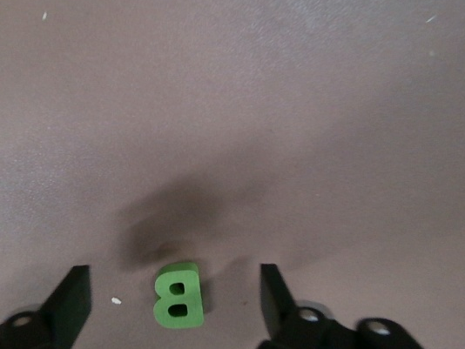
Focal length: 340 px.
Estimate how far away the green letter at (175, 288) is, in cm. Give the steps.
Physical span ≈ 3.3 cm
Opposite edges: (173, 263), (180, 327)
Span in pixels = √((180 - 173)² + (327 - 263)²) = 64 px
Depth = focal length × physical span / span in pixels = 340 × 3.3 / 64 = 17.5 cm
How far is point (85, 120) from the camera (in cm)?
16.3
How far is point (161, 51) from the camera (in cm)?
15.8
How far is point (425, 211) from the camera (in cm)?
16.5
